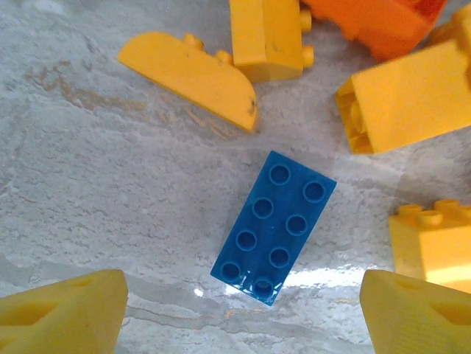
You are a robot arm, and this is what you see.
Input: How far is the blue lego located at (274, 227) from the end effector fingertips, in centimetres? No need to be exact.
Output: 4
Input: tcp to the orange lego located at (375, 22) along the approach axis, how far
(in centimetres) No need to be exact.
Output: 6
Input: fingertips to the sloped yellow lego located at (193, 77), forward component along the gripper's pointing direction only, in centimetres? No need to be exact.
Output: 5
Input: If I wanted my jaws lined up with the sloped yellow lego located at (193, 77), how far would I slide sideways, in centimetres? No need to be exact.
Output: 2 left
Input: Can you tell me the distance from the gripper's fingers to the yellow block located at (266, 37), in centimetres? No need to be exact.
Output: 9
Input: So if I just push forward from here, do I pass within 4 cm of the orange lego located at (375, 22)? Write 1 for yes and 0 for no.
Output: 0
